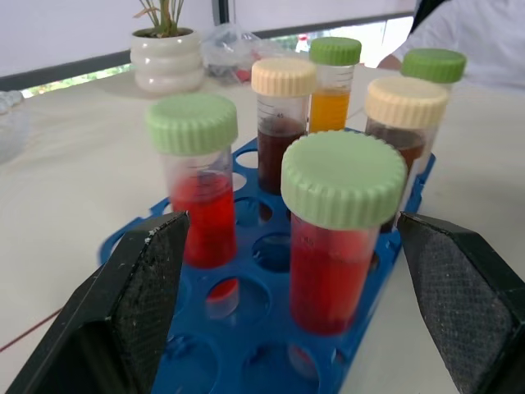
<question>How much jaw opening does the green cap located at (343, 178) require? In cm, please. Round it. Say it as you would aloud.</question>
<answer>three centimetres</answer>
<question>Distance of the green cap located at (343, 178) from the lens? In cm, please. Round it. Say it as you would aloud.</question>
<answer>nine centimetres</answer>
